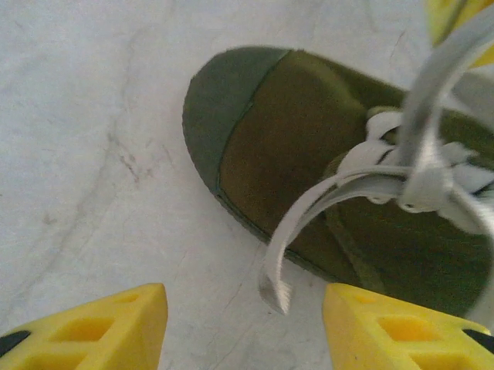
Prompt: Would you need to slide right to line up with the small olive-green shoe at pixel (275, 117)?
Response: yes

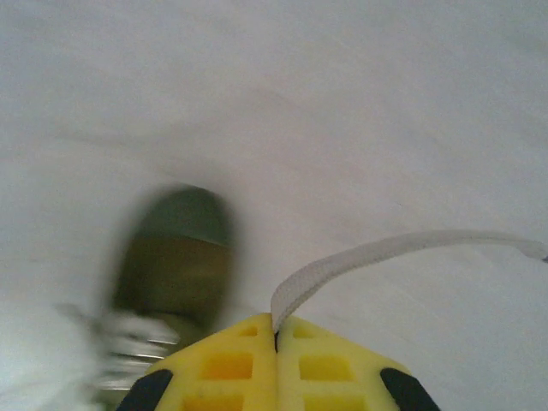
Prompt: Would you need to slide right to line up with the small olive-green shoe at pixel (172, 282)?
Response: no

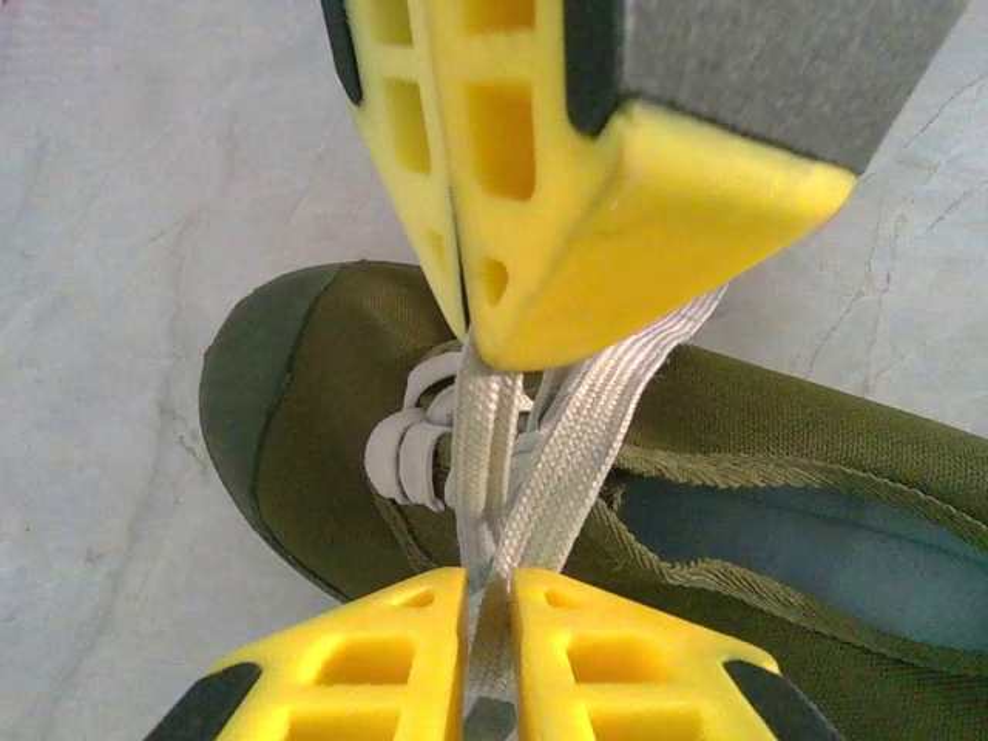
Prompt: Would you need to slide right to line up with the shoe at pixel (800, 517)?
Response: yes

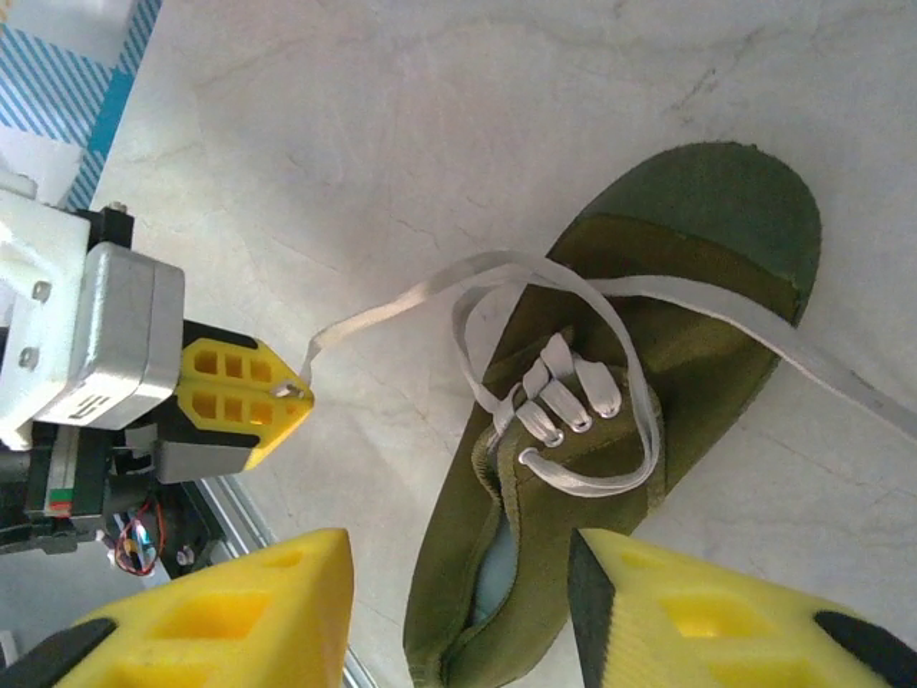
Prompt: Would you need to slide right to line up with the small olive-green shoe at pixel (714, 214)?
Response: yes

